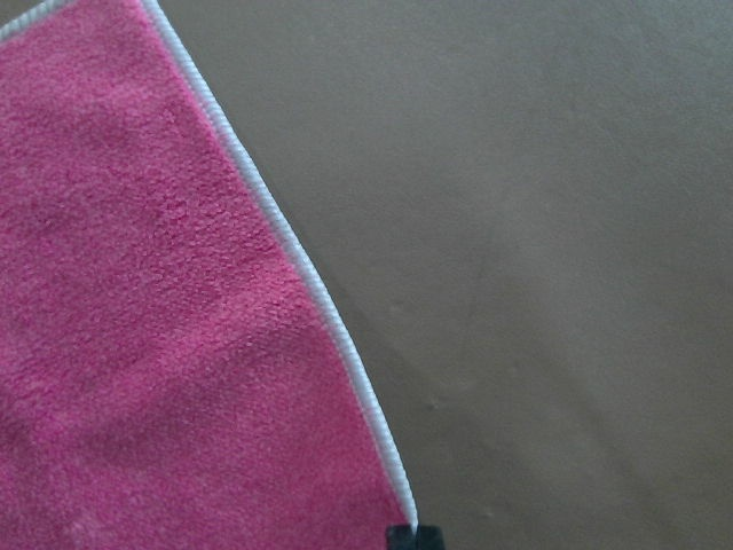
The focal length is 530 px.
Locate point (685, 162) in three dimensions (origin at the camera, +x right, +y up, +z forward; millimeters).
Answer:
(109, 38, 181)

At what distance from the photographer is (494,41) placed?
186mm

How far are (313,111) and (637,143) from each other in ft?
0.372

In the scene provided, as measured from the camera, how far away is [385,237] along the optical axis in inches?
7.35

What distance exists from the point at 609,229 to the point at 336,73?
0.110m

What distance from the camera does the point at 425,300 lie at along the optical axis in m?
0.185

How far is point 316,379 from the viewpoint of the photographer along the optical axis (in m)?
0.184

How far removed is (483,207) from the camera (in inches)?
7.28

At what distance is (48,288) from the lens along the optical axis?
192mm

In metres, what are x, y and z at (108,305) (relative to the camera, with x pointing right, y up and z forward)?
(-0.093, -0.012, 0.190)

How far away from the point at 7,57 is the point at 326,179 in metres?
0.130

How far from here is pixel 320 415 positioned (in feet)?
0.603

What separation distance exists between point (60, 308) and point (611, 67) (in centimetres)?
21.3

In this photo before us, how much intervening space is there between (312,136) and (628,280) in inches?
4.75

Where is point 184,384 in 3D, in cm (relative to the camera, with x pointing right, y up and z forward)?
(-6.4, -3.9, 18.6)

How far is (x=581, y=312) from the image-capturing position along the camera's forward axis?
0.595 feet

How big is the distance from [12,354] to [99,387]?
35 mm

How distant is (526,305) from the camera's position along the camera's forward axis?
0.599ft
